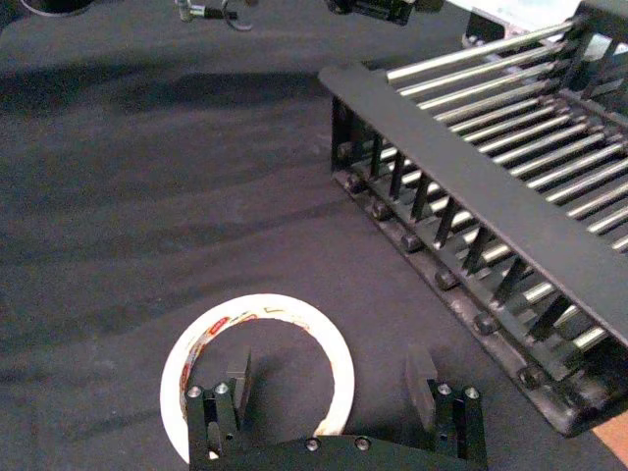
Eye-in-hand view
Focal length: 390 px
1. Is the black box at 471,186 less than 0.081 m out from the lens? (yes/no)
No.
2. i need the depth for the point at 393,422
Around 0.177 m.
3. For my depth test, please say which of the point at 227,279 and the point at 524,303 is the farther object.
The point at 227,279.
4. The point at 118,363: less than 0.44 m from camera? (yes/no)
Yes.
